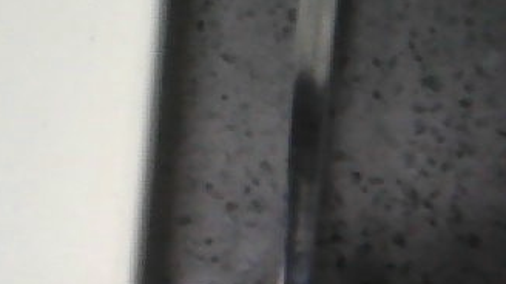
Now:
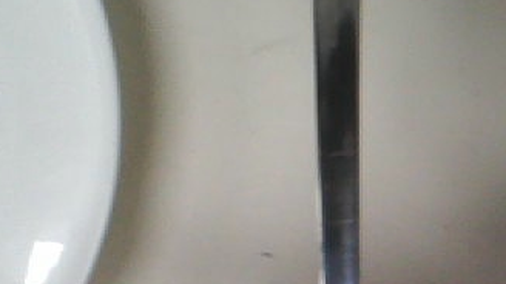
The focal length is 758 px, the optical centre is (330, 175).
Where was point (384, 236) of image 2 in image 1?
out of view
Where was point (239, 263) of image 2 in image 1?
out of view
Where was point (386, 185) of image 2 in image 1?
out of view
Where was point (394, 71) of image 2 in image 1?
out of view
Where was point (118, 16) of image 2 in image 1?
out of view
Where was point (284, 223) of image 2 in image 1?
out of view
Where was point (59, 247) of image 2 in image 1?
out of view
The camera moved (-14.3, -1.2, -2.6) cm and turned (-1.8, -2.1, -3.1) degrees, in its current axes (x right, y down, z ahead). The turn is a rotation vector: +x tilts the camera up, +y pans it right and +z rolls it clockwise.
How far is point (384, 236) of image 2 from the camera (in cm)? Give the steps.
Same point in image 1: out of view, so can't triangulate
Depth by eye ≈ 18.9 cm
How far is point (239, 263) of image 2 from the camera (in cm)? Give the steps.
Same point in image 1: out of view, so can't triangulate
Depth by eye ≈ 19.3 cm
